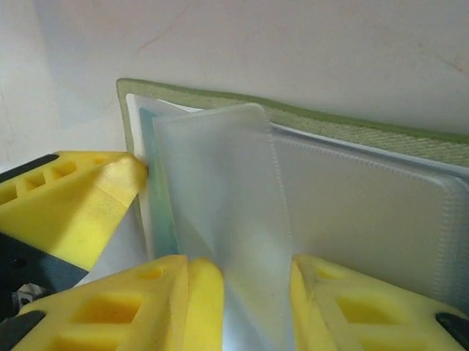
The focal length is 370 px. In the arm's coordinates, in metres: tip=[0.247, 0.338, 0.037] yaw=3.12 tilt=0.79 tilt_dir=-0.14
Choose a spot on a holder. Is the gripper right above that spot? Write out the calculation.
Holder: pixel (385, 129)
Where the gripper would land: (292, 236)
Gap right in the image ≈ 0.021 m
Gap up in the image ≈ 0.038 m
Image right, in the arm's axes = (cos(yaw), sin(yaw)) = (cos(3.12), sin(3.12)) = (-1.000, 0.022)
Image up, in the arm's axes = (-sin(yaw), cos(yaw)) = (-0.022, -1.000)
Move = gap right × image right + gap up × image up = 0.021 × (-1.000, 0.022) + 0.038 × (-0.022, -1.000) = (-0.022, -0.038) m
New position = tip + move = (0.247, 0.338) + (-0.022, -0.038) = (0.225, 0.300) m
Length of the move = √((-0.022)² + (-0.038)²) = 0.044 m
Lined up (within 0.02 m)? 0.044 ≥ 0.02, so no
